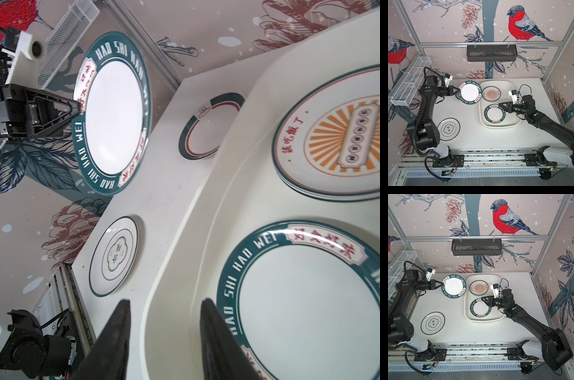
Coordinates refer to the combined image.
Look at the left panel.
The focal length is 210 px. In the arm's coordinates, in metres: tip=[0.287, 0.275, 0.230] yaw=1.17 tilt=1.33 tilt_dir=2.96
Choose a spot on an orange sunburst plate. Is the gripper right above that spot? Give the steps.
Orange sunburst plate: at (365, 131)
Going straight down, the gripper lands at: (304, 364)
Gap right in the image ≈ 0.160 m
Gap up in the image ≈ 0.191 m
Image right, in the arm's axes = (cos(yaw), sin(yaw)) = (cos(1.17), sin(1.17)) = (0.390, 0.921)
Image up, in the arm's axes = (-sin(yaw), cos(yaw)) = (-0.921, 0.390)
Move = gap right × image right + gap up × image up = 0.160 × (0.390, 0.921) + 0.191 × (-0.921, 0.390) = (-0.114, 0.222) m
New position = tip + move = (0.287, 0.275) + (-0.114, 0.222) = (0.173, 0.497) m
Distance to move = √((-0.114)² + 0.222²) = 0.250 m
Lined up (within 0.02 m)? 0.250 ≥ 0.02, so no
